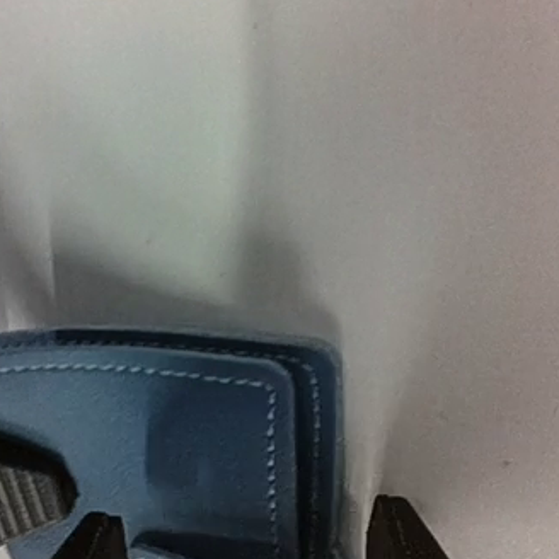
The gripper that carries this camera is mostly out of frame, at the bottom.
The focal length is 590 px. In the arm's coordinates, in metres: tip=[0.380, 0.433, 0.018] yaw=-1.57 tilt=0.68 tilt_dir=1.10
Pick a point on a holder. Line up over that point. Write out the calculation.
Holder: pixel (164, 435)
Going straight down, the gripper lands at: (238, 533)
Gap right in the picture ≈ -0.014 m
Gap up in the picture ≈ 0.017 m
Picture right, in the arm's axes = (cos(yaw), sin(yaw)) = (cos(-1.57), sin(-1.57)) = (0.001, -1.000)
Picture up, in the arm's axes = (-sin(yaw), cos(yaw)) = (1.000, 0.001)
Move = gap right × picture right + gap up × picture up = -0.014 × (0.001, -1.000) + 0.017 × (1.000, 0.001) = (0.017, 0.014) m
Goal = tip + move = (0.380, 0.433) + (0.017, 0.014) = (0.397, 0.447) m
Distance to move = √(0.017² + 0.014²) = 0.022 m
Already lined up (within 0.02 m)? 0.022 ≥ 0.02, so no
